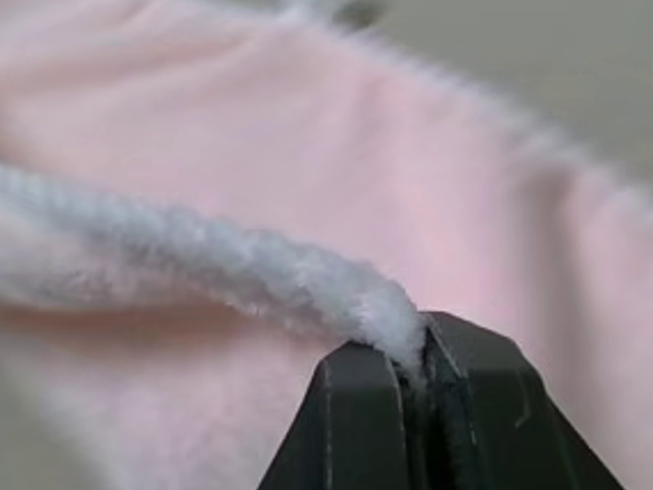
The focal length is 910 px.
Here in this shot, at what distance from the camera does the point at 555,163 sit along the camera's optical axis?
0.773ft

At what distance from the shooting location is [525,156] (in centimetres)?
24.0

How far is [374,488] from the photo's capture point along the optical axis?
0.065 m

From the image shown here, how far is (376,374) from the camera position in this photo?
3.08 inches

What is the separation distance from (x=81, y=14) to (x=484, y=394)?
35.6 centimetres

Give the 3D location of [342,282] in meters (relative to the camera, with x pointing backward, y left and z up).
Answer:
(-0.098, -0.002, -0.004)

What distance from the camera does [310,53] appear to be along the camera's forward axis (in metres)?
0.317

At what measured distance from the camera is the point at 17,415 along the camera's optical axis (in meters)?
0.230

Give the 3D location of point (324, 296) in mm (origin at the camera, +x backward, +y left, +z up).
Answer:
(-99, 0, -6)

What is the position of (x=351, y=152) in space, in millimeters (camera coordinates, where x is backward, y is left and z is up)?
(-264, -7, 27)

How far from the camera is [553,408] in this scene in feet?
0.239

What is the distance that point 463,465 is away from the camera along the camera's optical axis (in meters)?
0.069

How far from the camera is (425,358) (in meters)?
0.087
